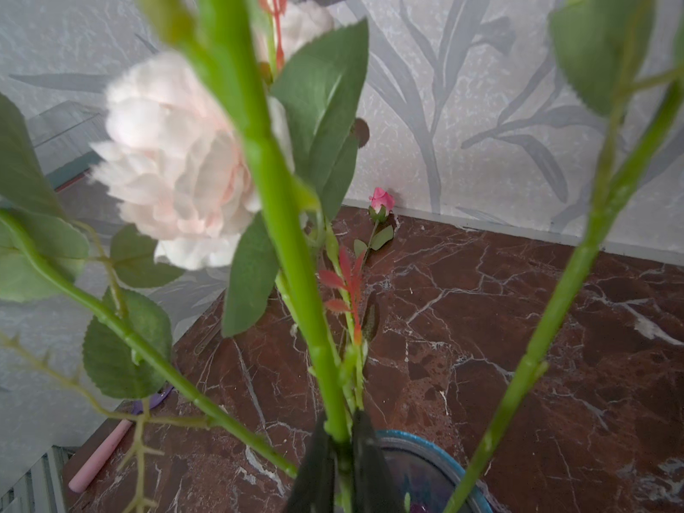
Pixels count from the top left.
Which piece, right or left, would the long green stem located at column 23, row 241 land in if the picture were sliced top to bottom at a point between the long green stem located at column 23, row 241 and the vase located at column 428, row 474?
left
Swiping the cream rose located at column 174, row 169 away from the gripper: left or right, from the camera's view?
left
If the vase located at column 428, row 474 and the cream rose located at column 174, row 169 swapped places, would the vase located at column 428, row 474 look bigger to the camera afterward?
yes
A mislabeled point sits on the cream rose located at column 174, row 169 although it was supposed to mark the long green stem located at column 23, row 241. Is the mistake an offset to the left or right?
right
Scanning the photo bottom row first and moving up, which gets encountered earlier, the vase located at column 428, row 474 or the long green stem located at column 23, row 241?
the vase
